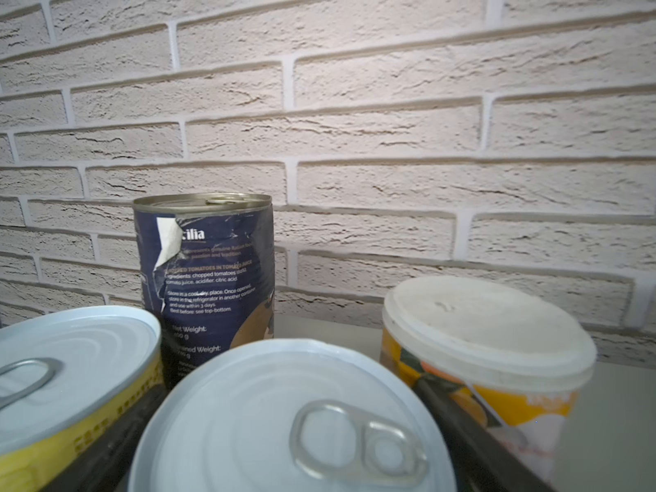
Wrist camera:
How far would my fingertips travel in a straight line to get to the short can at <255, 425>?
24 millimetres
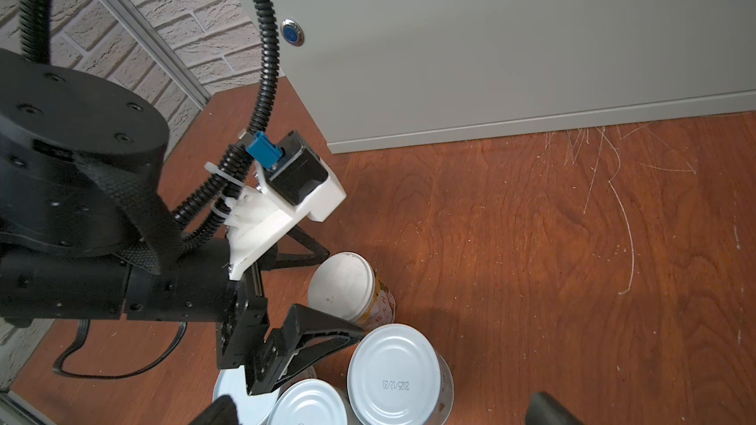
How far would my fingertips travel in a straight line to get to the cream-lidded can at <341, 284>?
180 millimetres
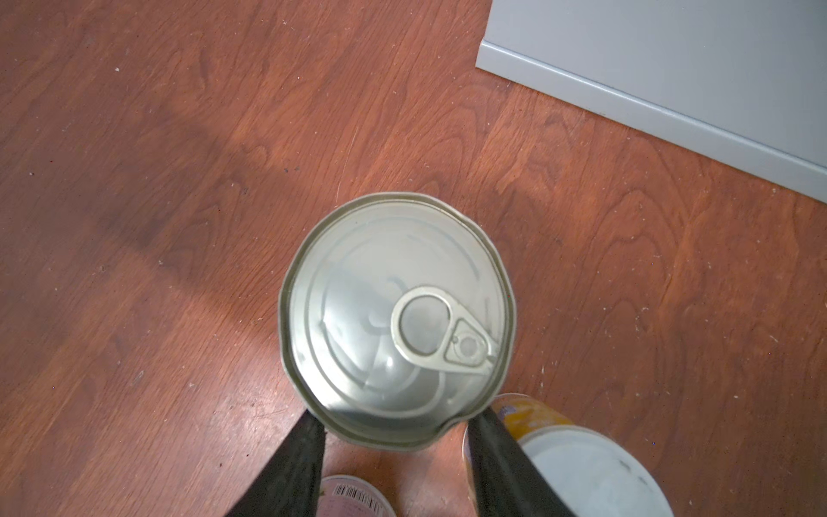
How far would my fingertips travel in a straight line to get to the navy can at <393, 309>?
35 millimetres
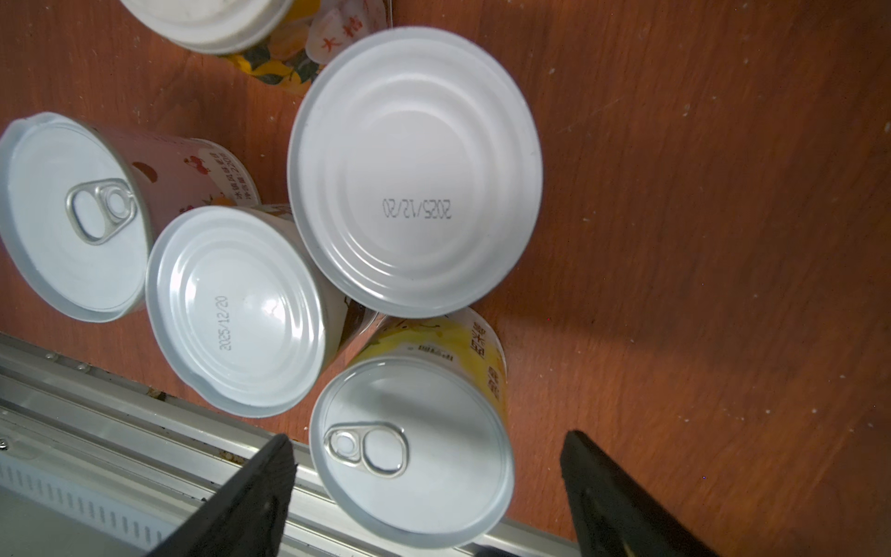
How far would my fingertips travel in a straight line to get to the cream-lidded can at <207, 23>?
124 millimetres
